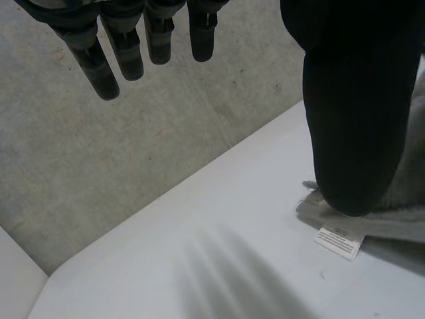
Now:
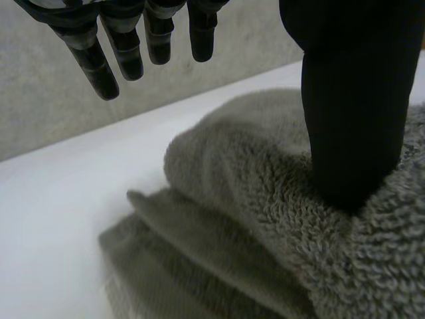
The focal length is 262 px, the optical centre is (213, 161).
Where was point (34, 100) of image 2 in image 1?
[173, 145]
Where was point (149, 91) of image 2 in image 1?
[250, 116]
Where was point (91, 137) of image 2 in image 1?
[218, 163]
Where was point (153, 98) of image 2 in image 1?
[255, 121]
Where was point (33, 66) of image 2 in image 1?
[169, 120]
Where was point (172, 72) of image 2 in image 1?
[265, 96]
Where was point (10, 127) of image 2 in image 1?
[162, 169]
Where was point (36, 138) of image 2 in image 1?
[179, 173]
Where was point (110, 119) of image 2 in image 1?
[226, 146]
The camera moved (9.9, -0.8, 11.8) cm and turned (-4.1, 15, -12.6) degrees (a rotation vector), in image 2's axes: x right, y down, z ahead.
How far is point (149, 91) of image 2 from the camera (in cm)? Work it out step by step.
Same point in image 1: (250, 116)
Lens distortion: small
Without the rotation = (250, 116) rotated by (4.1, -15, 12.6) degrees = (193, 99)
Disparity in x = 193 - 149 = 44 px
Pixels from centre = 193 - 213 = -20 px
Depth = (focal length * move right - pixels from centre * move ahead) / disparity = (262 * 9.9 - (-20) * 11.8) / 44 = (2593.8 - (-236)) / 44 = 2829.8 / 44 = 64.3 cm
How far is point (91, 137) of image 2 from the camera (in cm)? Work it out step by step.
Same point in image 1: (218, 163)
Lens distortion: small
Without the rotation = (218, 163) rotated by (4.1, -15, 12.6) degrees = (150, 137)
Disparity in x = 150 - 91 = 59 px
Pixels from centre = 150 - 213 = -63 px
Depth = (focal length * move right - pixels from centre * move ahead) / disparity = (262 * 9.9 - (-63) * 11.8) / 59 = (2593.8 - (-743.4)) / 59 = 3337.2 / 59 = 56.6 cm
